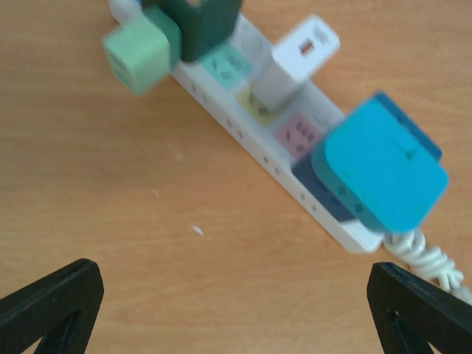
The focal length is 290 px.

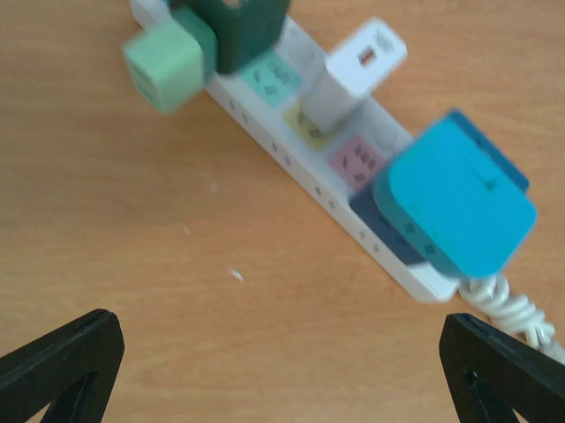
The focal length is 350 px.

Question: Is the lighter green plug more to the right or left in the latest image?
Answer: left

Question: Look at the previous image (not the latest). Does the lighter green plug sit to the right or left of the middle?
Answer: left

